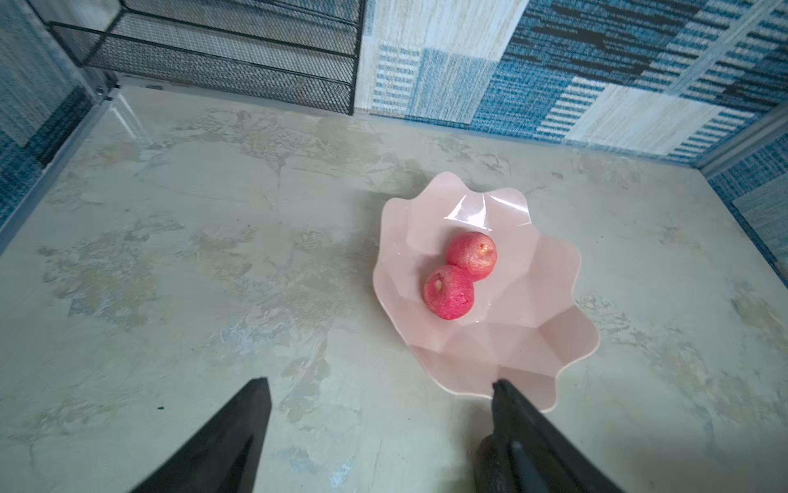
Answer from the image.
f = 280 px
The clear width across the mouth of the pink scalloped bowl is 23.2cm.
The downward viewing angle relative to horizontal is 58 deg.
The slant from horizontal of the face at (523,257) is 40 deg.
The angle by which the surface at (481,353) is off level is 27 deg.
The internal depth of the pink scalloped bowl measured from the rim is 5.9cm.
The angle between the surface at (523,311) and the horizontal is 28 deg.
